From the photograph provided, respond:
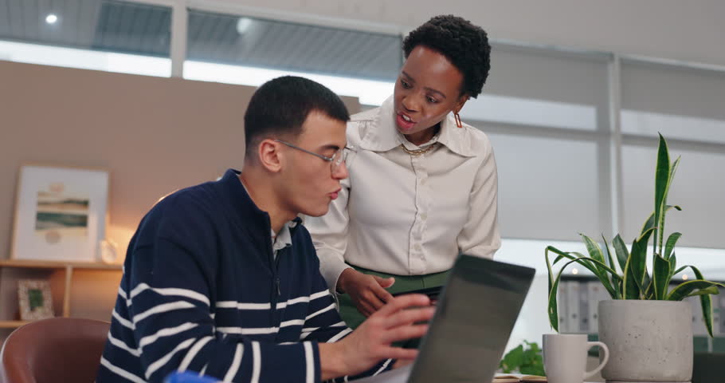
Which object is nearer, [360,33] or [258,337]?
[258,337]

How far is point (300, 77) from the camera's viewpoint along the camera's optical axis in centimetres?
141

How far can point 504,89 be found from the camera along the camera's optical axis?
5105 millimetres

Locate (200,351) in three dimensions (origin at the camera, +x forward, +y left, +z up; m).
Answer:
(1.01, 0.22, -0.21)

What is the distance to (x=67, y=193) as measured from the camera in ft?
12.6

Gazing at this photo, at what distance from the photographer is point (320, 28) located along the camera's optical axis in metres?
4.86

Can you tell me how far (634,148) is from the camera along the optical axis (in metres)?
5.34

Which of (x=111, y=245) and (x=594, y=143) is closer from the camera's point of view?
(x=111, y=245)

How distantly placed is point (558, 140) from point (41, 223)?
331cm

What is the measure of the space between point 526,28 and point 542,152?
86 cm

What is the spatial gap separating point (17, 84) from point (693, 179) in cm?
445

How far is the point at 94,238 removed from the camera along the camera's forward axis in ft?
12.6

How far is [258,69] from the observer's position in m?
4.75

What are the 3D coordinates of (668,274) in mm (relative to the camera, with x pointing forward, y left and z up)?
(1539, -623, -168)

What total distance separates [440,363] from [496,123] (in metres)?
4.21

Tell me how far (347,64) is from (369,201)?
323 cm

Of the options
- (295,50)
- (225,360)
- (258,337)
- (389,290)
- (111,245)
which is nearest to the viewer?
(225,360)

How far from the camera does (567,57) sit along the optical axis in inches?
209

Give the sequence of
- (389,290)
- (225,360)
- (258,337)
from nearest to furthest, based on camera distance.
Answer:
(225,360), (258,337), (389,290)

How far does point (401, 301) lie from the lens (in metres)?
1.02

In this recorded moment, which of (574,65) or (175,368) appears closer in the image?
(175,368)

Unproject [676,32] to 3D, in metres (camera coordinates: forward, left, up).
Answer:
(5.55, -2.31, 1.17)

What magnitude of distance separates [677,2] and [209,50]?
3.43 m
